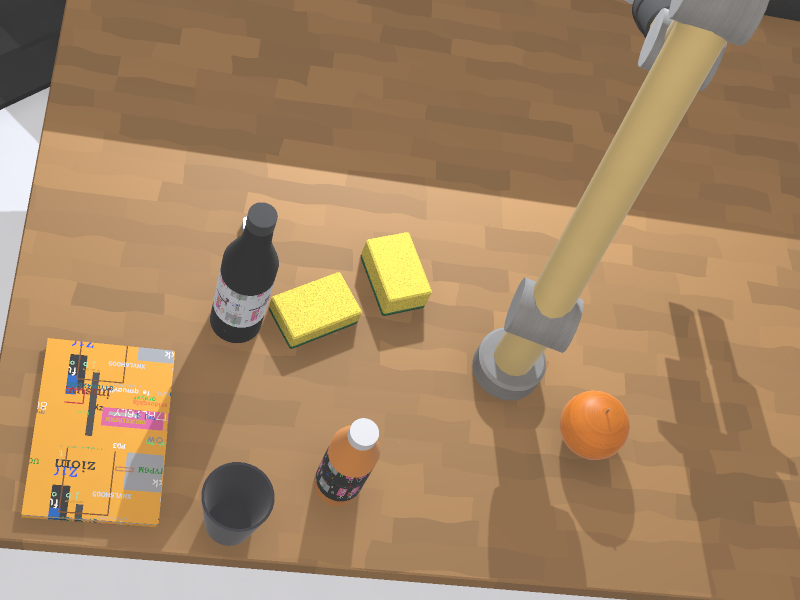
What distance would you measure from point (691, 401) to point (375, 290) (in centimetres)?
41.3

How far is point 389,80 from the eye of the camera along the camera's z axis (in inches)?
66.46

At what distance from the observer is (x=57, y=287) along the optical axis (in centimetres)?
143.5

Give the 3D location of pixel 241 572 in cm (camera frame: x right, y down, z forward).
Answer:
(-27.4, 47.1, 219.0)

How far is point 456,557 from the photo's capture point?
4.566ft

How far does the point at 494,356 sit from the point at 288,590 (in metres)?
0.889

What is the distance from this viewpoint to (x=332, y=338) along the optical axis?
4.872ft

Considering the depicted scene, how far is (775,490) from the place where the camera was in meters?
1.526

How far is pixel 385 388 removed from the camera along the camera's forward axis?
4.823 feet

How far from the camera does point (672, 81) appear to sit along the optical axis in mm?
1151

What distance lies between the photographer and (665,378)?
156.5 cm

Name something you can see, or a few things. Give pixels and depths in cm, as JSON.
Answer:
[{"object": "book", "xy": [100, 434], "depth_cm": 135.4}, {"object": "sponge", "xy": [314, 310], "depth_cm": 146.4}]

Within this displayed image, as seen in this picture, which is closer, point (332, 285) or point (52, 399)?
point (52, 399)

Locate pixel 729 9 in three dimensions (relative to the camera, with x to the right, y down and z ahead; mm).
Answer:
(283, -249, 1088)

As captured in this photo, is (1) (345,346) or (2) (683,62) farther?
(1) (345,346)

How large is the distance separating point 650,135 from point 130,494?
64.6 cm

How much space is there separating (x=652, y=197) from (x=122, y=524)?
32.28 inches

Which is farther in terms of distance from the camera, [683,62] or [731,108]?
[731,108]
